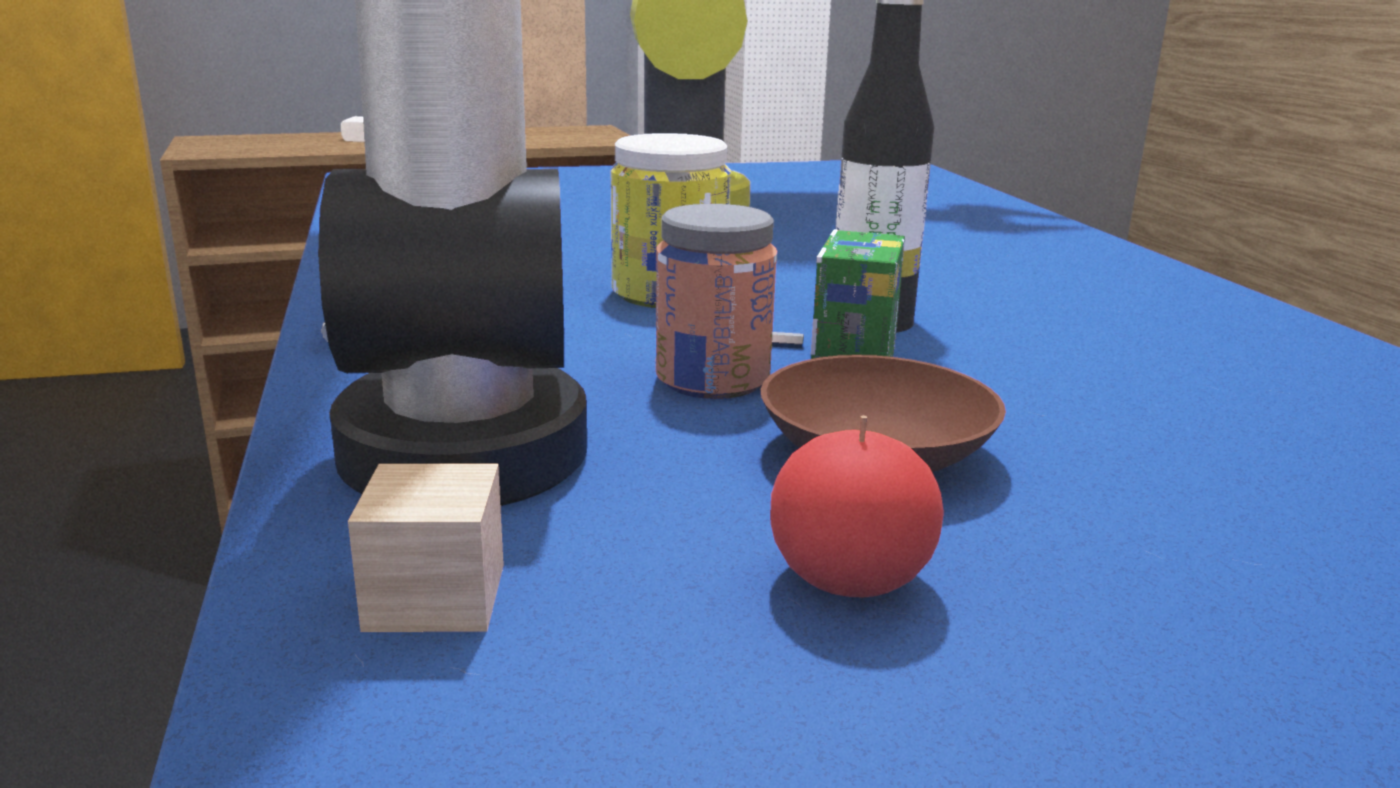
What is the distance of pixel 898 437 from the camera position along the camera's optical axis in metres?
0.57

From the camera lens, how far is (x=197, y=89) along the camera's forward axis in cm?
290.8

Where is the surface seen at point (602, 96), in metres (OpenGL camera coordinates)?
(-0.301, 0.917, -3.283)

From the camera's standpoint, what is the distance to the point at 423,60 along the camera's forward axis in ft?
1.48

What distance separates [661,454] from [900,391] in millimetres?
142

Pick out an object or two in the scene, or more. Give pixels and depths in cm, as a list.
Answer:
- jar (715,300): 59.2 cm
- bowl (887,403): 59.2 cm

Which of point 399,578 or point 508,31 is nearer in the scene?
point 399,578

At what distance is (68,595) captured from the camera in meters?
1.82

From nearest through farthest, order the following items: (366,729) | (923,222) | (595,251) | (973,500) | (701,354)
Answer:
(366,729), (973,500), (701,354), (923,222), (595,251)

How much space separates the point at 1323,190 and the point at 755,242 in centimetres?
339.4

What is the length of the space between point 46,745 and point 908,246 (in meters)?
1.43

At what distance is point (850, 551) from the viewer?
1.305ft

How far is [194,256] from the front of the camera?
1.63 m

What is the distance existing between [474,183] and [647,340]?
262mm

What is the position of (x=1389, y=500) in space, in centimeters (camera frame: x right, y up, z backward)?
(33.7, -5.2, -52.1)

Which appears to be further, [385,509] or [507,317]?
[507,317]

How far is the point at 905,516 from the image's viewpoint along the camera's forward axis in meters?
0.40

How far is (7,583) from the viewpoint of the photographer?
1855mm
